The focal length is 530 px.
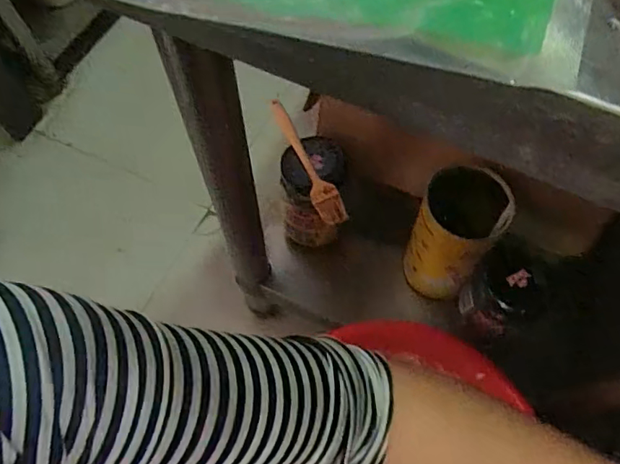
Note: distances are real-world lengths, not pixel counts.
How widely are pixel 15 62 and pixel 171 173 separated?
323mm

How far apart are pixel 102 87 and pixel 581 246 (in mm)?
846

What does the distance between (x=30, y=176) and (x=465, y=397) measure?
97.2 centimetres

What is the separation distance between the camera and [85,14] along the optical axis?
3.116 feet

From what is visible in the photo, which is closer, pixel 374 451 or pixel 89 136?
pixel 374 451

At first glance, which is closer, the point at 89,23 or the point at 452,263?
the point at 452,263

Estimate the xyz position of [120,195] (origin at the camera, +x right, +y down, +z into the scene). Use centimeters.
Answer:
(-36.2, -7.0, 104.1)

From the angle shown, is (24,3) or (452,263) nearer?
(452,263)

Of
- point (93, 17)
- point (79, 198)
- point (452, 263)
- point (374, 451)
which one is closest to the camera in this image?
point (374, 451)

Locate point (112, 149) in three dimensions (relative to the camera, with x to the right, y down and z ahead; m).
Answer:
(-0.369, -0.155, 1.022)

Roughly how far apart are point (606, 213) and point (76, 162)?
2.979 feet

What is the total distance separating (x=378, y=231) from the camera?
87.2 centimetres

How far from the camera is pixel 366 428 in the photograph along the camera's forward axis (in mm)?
310

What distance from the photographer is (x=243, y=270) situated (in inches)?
27.22

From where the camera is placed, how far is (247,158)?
1.597 feet

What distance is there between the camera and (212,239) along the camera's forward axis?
985 millimetres

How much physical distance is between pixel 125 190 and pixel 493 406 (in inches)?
33.81

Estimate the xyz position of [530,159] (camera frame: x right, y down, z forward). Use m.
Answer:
(0.080, -0.027, 0.190)

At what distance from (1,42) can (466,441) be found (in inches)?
38.29

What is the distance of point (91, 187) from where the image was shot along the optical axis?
1.047 metres

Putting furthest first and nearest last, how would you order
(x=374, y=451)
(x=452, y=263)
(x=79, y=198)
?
(x=79, y=198) > (x=452, y=263) > (x=374, y=451)

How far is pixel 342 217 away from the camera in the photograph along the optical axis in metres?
0.605

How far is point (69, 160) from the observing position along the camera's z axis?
3.405 feet
